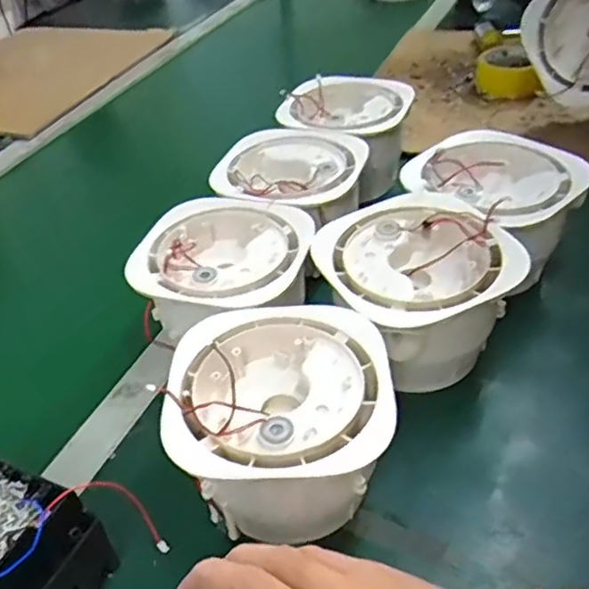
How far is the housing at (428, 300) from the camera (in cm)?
49.9
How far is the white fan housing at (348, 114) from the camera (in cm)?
70.2
